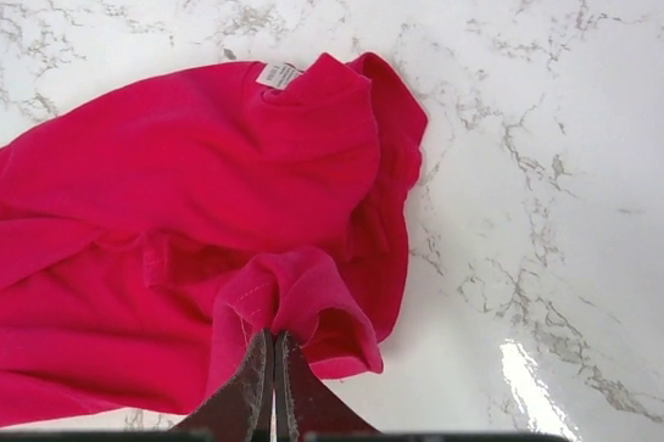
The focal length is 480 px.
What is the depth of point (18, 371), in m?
0.342
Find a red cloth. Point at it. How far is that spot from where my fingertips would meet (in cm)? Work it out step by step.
Where the fingertips would meet: at (275, 346), depth ≈ 14.9 cm
Red cloth: at (95, 267), depth ≈ 33.6 cm
Ahead = object depth - fingertip depth = 33.6 - 14.9 = 18.7 cm
Right of the fingertips ≈ -13.0 cm
Down from the fingertips ≈ -3.0 cm
Straight-line distance = √(ahead² + right² + down²) = √(18.7² + (-13.0)² + (-3.0)²) = 23.0 cm
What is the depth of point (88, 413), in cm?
32.4
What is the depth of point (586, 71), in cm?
25.2
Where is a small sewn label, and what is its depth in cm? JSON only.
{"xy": [277, 74], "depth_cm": 27.8}
